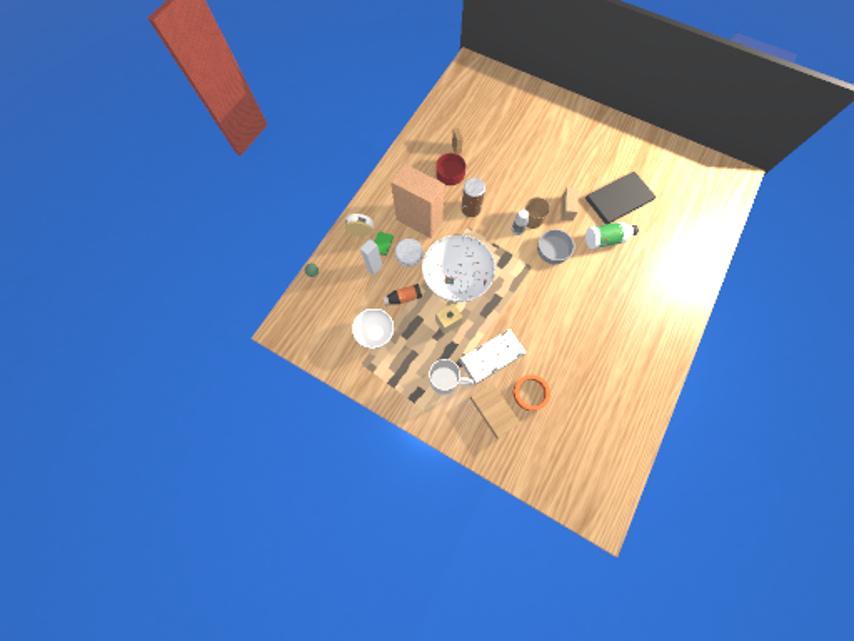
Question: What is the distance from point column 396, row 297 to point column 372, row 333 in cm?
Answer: 12

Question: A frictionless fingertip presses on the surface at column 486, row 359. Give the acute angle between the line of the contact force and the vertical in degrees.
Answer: 0

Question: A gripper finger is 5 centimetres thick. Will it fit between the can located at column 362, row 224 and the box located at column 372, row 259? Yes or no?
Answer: yes

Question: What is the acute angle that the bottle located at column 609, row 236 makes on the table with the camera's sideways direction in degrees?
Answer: 11

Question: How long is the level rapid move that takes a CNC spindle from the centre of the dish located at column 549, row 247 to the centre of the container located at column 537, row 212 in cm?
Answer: 12

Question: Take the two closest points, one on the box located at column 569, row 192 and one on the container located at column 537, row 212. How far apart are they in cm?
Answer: 5

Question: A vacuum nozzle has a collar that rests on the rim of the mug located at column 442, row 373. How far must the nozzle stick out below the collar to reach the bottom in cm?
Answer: 10

